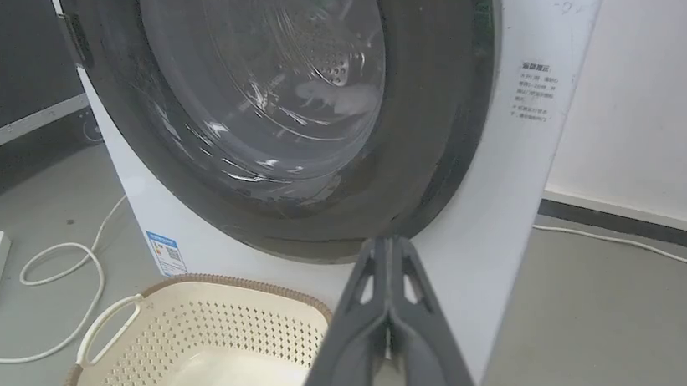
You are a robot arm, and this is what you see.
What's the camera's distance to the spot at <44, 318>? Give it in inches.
30.4 inches
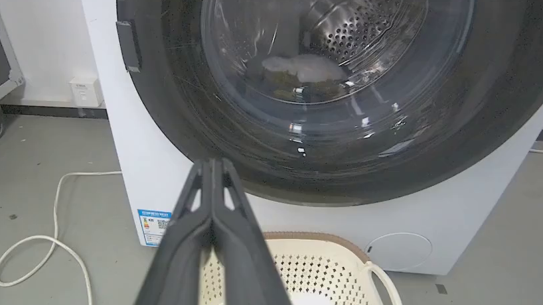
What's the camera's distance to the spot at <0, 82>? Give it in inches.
36.7 inches
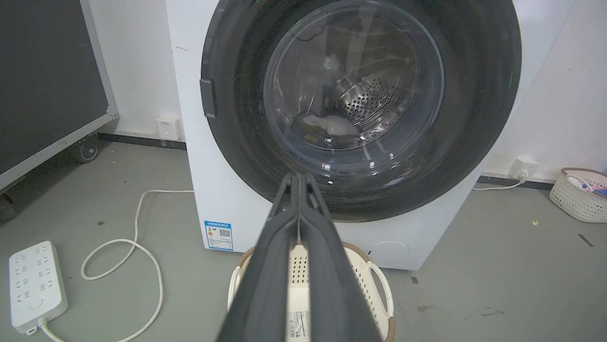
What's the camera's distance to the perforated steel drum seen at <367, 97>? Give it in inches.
17.4 inches
